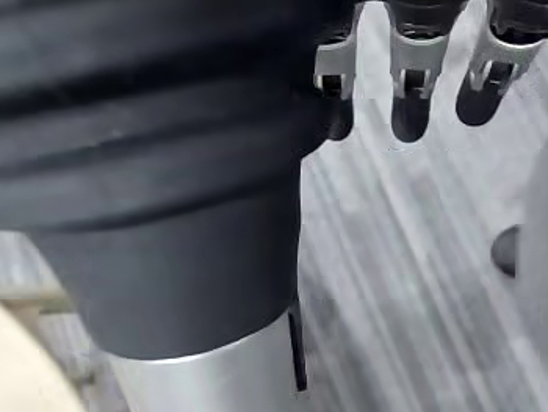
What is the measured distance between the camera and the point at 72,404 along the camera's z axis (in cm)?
26.1

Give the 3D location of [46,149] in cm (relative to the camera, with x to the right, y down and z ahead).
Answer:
(-2.5, -0.6, 5.7)

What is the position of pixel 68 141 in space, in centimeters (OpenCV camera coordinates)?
(-2.2, -0.7, 5.6)

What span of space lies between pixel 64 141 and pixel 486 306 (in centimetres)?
56.7

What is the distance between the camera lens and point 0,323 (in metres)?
0.284

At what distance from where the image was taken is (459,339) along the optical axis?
1.788ft

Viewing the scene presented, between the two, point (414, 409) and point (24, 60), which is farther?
point (414, 409)

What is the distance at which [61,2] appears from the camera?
0.050 meters

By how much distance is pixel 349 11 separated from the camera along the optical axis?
0.068 m

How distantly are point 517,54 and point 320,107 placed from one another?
0.092m

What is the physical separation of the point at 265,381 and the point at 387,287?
553 millimetres

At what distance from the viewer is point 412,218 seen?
594 millimetres

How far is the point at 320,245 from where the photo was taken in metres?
0.652

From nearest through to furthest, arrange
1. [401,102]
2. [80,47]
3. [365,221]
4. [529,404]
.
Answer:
1. [80,47]
2. [401,102]
3. [529,404]
4. [365,221]

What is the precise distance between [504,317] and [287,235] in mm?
544

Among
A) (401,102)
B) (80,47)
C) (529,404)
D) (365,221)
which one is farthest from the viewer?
(365,221)

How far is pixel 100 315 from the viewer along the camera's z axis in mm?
66

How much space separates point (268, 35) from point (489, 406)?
585 mm

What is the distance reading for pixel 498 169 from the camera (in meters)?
0.551

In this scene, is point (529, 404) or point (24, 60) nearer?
point (24, 60)

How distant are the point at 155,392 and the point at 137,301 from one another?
1.6 centimetres

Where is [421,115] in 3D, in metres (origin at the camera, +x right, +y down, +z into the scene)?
(0.056, -0.034, 0.177)

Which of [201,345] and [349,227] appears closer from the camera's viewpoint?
[201,345]
